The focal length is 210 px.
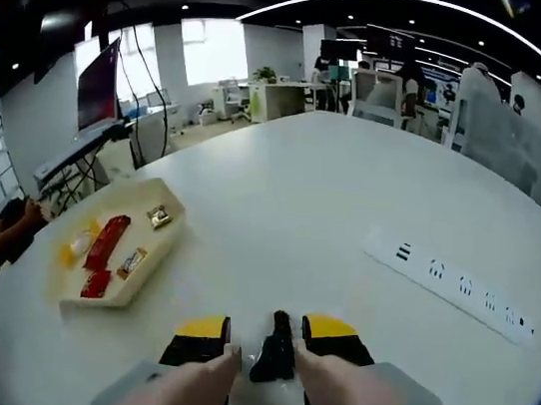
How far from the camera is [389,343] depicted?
0.360 feet

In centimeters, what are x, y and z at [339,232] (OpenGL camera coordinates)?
(7.3, -3.1, -21.2)

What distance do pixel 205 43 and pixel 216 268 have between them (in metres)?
5.292

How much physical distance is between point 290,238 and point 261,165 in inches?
7.17

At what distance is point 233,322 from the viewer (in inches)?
5.37

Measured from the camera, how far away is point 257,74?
350.5 centimetres

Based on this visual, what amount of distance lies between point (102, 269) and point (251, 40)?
19.294ft

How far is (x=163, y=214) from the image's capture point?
22.9 centimetres

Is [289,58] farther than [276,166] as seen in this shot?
Yes

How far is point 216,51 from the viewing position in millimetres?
3900

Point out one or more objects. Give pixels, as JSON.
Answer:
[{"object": "white power strip", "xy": [464, 287]}]

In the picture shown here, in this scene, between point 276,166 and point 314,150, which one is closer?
point 276,166

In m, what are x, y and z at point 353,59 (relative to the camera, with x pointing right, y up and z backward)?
(1.334, 2.335, -2.627)

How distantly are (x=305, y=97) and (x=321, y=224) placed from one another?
14.384 feet

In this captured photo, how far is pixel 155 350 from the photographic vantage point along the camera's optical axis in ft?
0.363

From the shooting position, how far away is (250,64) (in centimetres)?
452.9

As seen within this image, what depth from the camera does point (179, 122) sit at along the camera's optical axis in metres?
4.111

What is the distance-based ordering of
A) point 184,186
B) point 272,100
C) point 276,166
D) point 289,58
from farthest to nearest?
point 289,58
point 272,100
point 276,166
point 184,186
